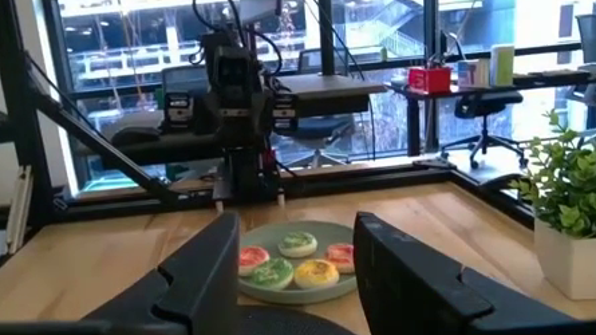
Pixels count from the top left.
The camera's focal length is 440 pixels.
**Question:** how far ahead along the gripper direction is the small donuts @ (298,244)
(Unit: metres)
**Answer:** It's 0.375 metres.

